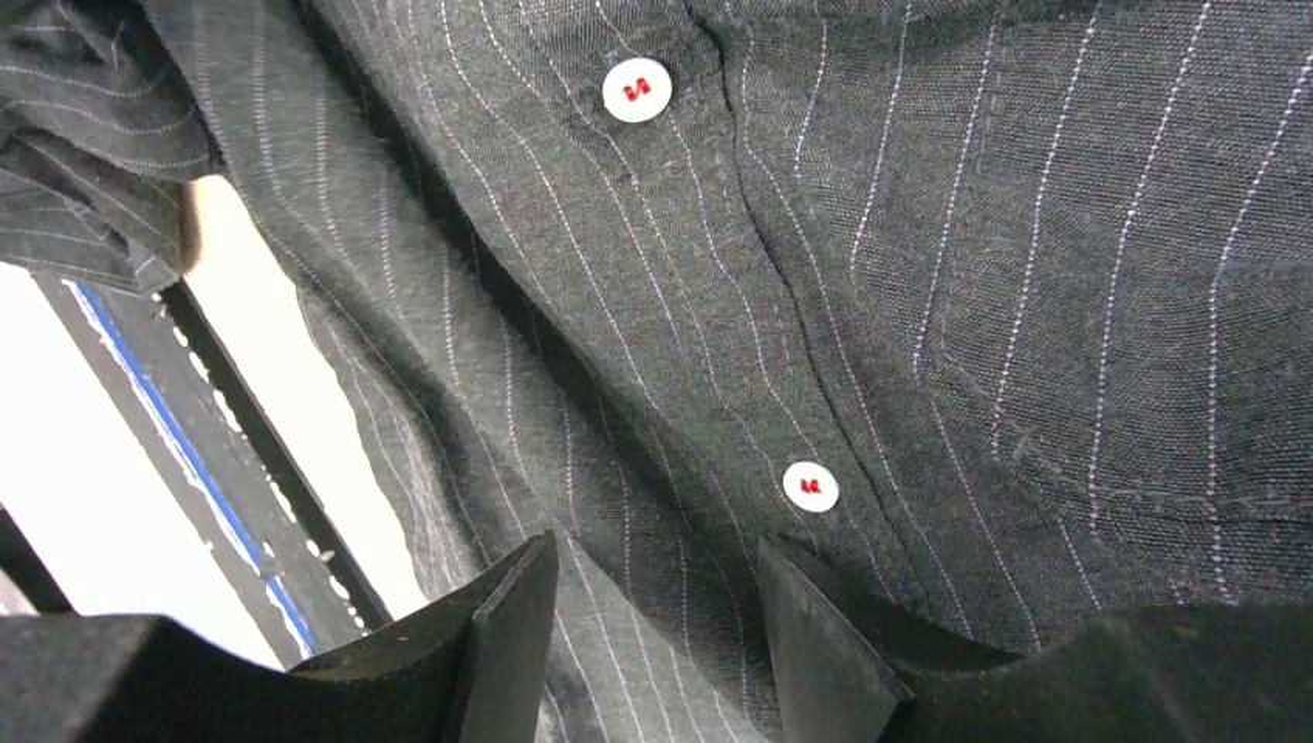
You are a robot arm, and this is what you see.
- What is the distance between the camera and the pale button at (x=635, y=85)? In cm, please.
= 12.3
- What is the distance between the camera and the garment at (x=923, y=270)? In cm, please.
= 11.2
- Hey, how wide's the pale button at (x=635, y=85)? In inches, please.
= 0.5
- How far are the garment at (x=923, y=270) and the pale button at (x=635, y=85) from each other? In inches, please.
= 2.4
